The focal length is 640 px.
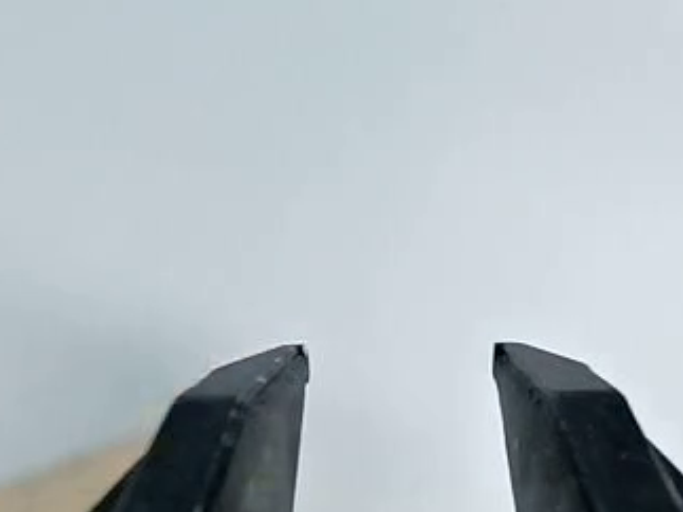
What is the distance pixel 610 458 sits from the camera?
0.06m

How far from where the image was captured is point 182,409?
2.84 inches

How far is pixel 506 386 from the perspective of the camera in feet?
0.28

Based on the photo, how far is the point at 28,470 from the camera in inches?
6.04

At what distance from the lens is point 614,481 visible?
0.191 feet

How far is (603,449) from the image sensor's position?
0.202 ft

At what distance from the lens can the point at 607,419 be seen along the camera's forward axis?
0.216 ft
